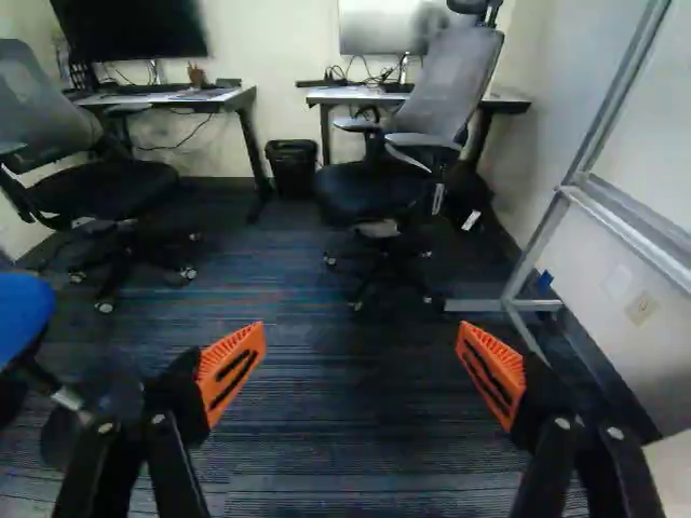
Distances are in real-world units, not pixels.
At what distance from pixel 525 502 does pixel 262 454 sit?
0.962 m

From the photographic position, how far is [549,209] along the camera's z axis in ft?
2.833

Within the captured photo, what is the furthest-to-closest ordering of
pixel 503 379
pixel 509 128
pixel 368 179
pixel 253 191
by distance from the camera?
pixel 253 191 → pixel 509 128 → pixel 368 179 → pixel 503 379

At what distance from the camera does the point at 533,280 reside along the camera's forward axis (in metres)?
1.345

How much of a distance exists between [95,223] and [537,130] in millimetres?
2117

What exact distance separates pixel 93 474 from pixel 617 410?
1.386 metres

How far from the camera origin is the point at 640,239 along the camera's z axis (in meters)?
0.559

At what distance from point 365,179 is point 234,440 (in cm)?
107.1

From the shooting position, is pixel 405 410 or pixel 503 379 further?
pixel 405 410

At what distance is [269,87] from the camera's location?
68.72 inches

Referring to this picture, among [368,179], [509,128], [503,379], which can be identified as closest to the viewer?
[503,379]

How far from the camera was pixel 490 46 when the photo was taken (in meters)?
0.761

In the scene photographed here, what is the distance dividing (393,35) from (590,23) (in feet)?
3.099

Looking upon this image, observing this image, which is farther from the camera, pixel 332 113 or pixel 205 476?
pixel 332 113

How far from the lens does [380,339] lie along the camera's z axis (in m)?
1.121

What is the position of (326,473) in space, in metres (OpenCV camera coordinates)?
(-0.088, 0.622, 0.776)

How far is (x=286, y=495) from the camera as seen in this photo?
73.5cm

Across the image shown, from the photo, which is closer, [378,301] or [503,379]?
[503,379]

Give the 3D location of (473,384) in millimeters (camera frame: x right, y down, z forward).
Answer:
(449, 441, 975)

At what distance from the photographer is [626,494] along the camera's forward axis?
0.076m

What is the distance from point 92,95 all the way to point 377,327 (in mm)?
2213

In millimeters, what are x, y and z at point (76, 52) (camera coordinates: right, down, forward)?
(-1694, -1316, 1458)

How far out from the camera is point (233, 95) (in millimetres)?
1412
